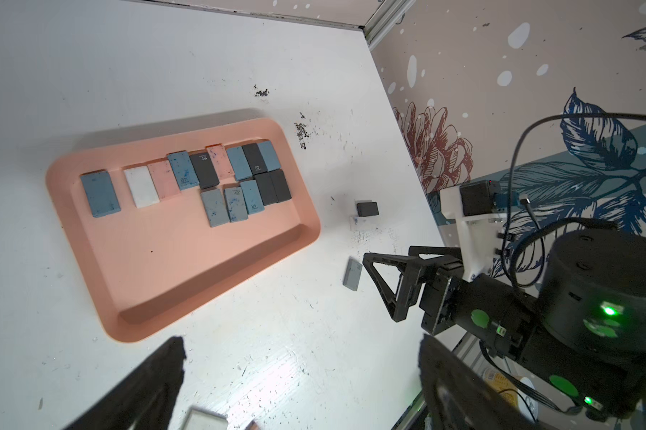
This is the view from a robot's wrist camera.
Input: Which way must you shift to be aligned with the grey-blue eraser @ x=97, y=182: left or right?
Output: In the photo, the grey-blue eraser @ x=97, y=182 is found to the left of the gripper.
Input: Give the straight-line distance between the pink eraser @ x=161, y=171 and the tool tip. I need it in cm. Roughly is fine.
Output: The Euclidean distance from the gripper fingertips to the pink eraser @ x=161, y=171 is 28 cm.
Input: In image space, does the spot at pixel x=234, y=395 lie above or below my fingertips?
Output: The spot at pixel x=234, y=395 appears below the fingertips in the frame.
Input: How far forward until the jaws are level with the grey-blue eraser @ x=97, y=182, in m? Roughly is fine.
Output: The grey-blue eraser @ x=97, y=182 lies ahead of the gripper tips, along the gripper axis, by 0.19 m.
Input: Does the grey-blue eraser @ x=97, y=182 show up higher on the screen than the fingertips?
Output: Yes.
